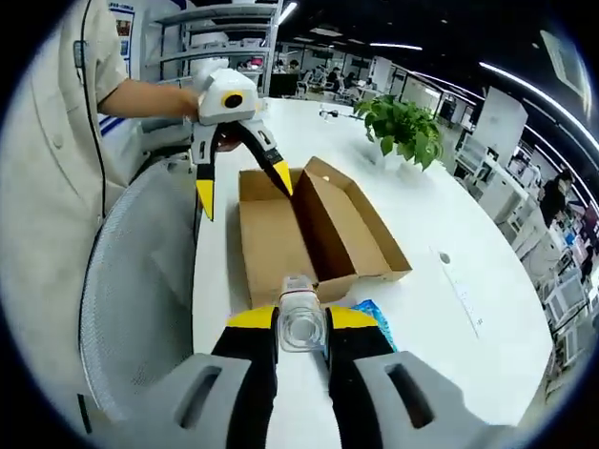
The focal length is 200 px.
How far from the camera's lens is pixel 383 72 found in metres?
4.543

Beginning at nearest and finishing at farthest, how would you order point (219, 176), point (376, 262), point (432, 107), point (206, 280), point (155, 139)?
point (206, 280), point (376, 262), point (219, 176), point (155, 139), point (432, 107)

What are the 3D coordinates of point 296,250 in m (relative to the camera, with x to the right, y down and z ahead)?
(-0.007, 0.052, 0.403)

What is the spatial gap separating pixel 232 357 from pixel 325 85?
249.83 inches

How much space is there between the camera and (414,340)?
0.284m

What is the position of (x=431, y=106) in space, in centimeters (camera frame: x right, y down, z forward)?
(394.0, -351.3, 424.9)

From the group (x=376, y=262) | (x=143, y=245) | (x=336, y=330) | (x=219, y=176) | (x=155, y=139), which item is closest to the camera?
(x=336, y=330)

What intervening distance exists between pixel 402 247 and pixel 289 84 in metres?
2.822

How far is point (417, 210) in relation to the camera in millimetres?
570

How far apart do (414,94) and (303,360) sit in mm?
6880

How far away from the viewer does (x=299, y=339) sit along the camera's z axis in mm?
98

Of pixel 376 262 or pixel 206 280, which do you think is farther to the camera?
pixel 376 262

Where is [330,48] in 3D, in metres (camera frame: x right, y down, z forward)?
(0.933, -5.427, 4.340)

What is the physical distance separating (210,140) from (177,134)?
1839mm

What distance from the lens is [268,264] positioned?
37.0cm

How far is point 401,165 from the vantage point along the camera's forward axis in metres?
0.800

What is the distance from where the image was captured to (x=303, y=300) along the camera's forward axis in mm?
118

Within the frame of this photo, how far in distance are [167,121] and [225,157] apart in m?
1.586

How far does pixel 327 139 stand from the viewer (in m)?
0.865

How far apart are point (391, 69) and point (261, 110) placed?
610.9cm

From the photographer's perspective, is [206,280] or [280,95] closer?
[206,280]

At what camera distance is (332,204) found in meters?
0.411

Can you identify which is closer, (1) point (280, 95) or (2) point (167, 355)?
(2) point (167, 355)
